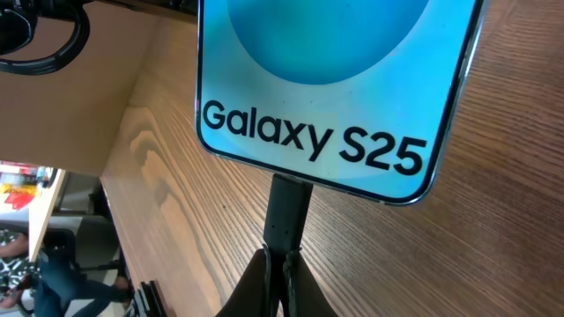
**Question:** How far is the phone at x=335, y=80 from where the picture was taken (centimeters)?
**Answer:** about 6.9 cm

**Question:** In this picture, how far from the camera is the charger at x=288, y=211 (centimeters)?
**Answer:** about 8.5 cm

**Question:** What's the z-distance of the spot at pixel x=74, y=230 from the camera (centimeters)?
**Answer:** about 191.3 cm

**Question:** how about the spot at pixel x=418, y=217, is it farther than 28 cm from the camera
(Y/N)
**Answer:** N

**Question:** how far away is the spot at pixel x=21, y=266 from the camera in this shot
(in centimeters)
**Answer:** about 174.6 cm

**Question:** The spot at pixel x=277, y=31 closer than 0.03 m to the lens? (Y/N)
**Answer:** N

